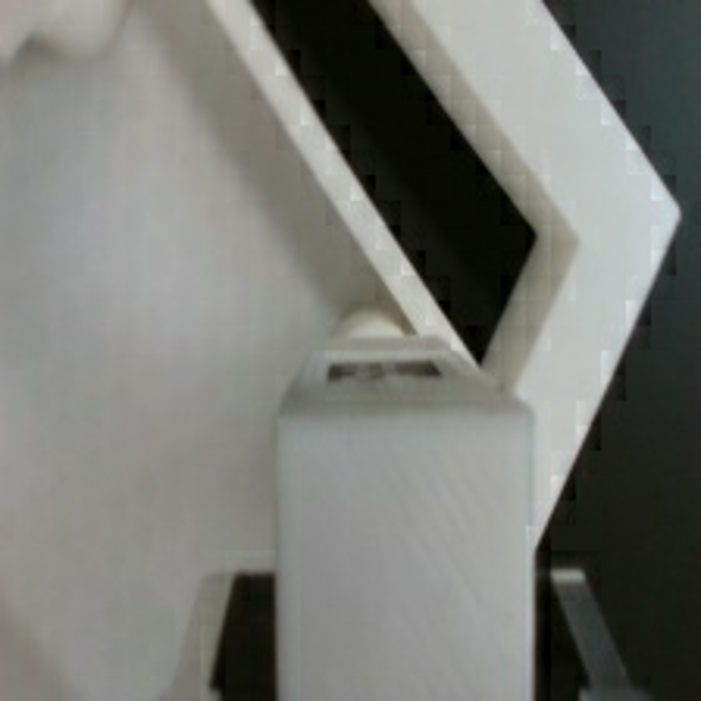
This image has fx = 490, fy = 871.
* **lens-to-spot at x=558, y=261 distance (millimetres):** 141
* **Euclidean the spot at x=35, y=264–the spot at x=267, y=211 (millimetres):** 72
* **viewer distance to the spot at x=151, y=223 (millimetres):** 153
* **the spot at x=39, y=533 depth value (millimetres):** 160
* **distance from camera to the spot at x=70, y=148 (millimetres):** 150
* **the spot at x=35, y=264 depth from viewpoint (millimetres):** 153
